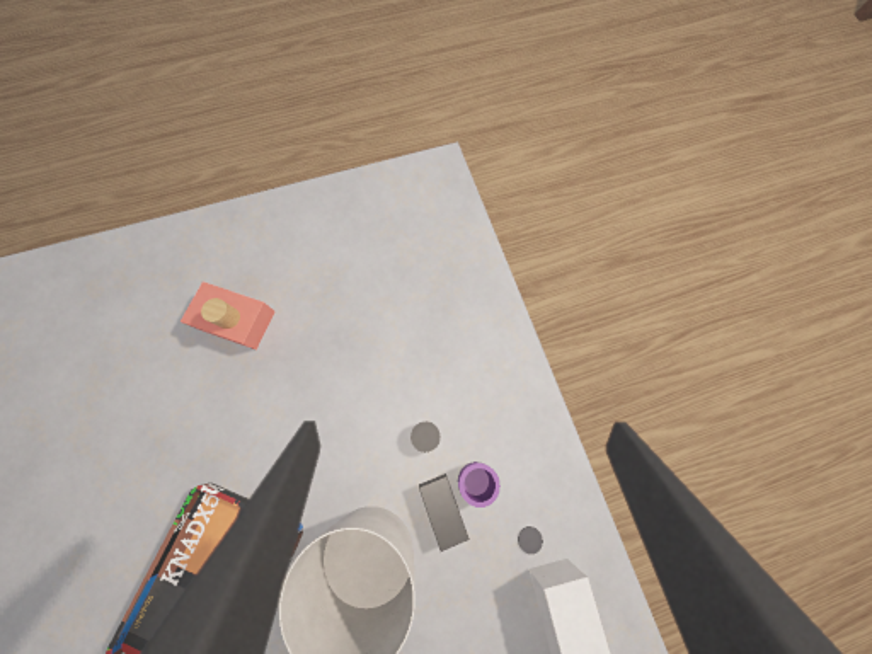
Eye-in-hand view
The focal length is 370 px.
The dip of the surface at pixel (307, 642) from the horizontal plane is 88 deg.
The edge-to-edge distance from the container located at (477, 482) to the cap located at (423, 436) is 33 millimeters.
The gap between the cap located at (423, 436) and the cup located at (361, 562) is 64 millimeters.
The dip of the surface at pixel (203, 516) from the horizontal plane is 0 deg.
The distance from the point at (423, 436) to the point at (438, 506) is 66 millimeters.
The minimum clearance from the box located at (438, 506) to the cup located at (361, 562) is 23 millimeters.
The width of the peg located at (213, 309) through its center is 24 millimeters.
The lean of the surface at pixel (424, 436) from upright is 90 deg.
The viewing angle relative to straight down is 16 deg.
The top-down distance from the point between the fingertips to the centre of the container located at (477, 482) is 63 millimeters.
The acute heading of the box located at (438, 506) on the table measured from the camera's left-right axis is 69 deg.
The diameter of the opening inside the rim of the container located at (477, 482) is 30 millimeters.
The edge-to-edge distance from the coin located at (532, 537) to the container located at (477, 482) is 46 millimeters.
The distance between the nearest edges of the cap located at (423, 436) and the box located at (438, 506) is 26 millimeters.
